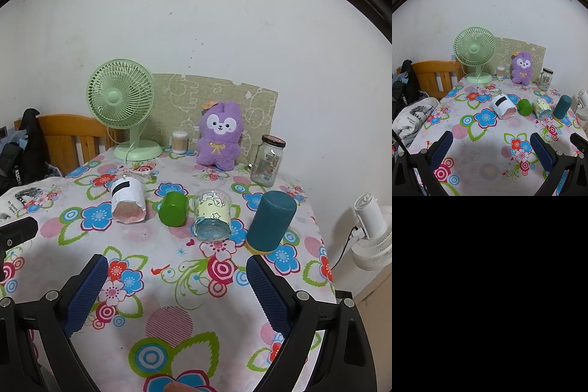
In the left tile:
- Looking at this photo, what's the depth of the yellow cartoon sleeve at pixel (212, 216)? Give it in centimetres. Digits only.
= 29.1
- From where this photo was taken, how far away is the white paper-wrapped cup at pixel (129, 201)? Give it in centimetres. Digits only.
= 29.2
- I wonder if the small green cup at pixel (173, 209) is further away from the camera than the point at (263, 95).
= Nope
- Give me the range from the camera to the tall teal cup at pixel (271, 222). Give it in centimetres. Digits only.
= 27.0
- Say whether the point at (210, 83) sits closer to the lens than the point at (152, 269) does.
= Nope
- How far does the point at (98, 152) sit from the white paper-wrapped cup at pixel (129, 201)? Give it in centimetres. Digits only.
= 63.4
- Tell me how far it is between the point at (152, 269) and the yellow cartoon sleeve at pixel (212, 216). Give it in centimetres. Digits only.
= 12.4
